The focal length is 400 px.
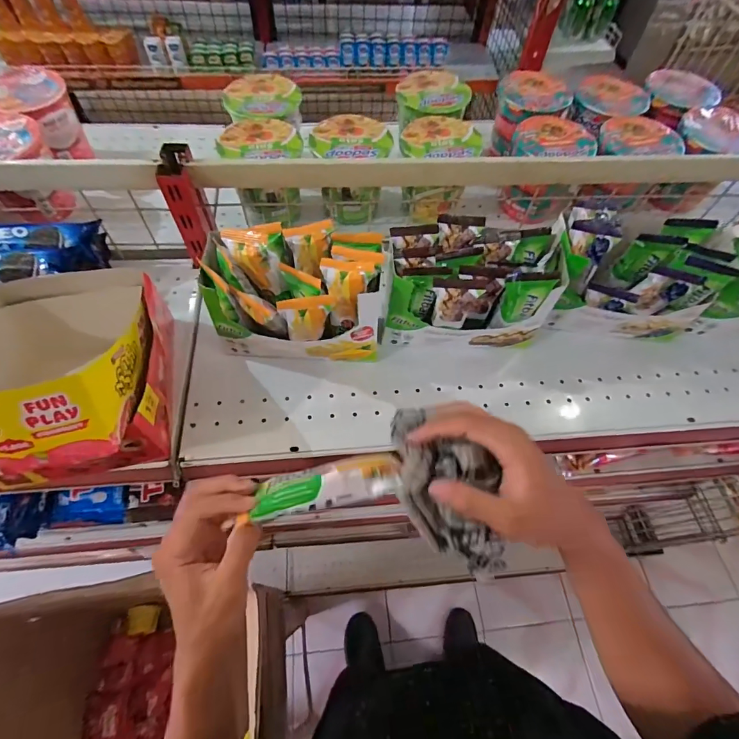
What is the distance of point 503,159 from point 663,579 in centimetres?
168.7

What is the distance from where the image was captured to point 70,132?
0.58m

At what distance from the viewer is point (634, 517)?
1.35 m

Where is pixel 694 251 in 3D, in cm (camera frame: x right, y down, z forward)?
(34.4, -12.4, 42.7)

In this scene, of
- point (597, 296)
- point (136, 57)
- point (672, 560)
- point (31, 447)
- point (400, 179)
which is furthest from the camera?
point (672, 560)

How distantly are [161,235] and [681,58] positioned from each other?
103.3 centimetres

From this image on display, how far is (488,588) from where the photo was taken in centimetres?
130.7

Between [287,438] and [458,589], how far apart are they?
1.17m

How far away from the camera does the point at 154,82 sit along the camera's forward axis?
139.8 cm

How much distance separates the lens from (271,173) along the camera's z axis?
514mm

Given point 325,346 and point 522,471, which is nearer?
point 522,471

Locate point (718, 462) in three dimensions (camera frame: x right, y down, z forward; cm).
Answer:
(56.7, 15.0, 65.4)

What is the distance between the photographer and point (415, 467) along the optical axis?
0.30 metres

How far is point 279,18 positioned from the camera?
1.51 metres

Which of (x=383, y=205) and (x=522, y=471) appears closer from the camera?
(x=522, y=471)

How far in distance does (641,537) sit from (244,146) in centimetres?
161.2

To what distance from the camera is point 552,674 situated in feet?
3.86

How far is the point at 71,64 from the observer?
1.33 meters

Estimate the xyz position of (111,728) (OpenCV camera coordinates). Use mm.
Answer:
(-489, 681, 765)

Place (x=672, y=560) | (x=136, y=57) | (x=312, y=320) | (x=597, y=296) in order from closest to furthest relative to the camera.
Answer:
1. (x=312, y=320)
2. (x=597, y=296)
3. (x=136, y=57)
4. (x=672, y=560)

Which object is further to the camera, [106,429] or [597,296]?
[597,296]

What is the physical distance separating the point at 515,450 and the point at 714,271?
0.31 metres

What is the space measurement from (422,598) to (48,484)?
121.2 centimetres
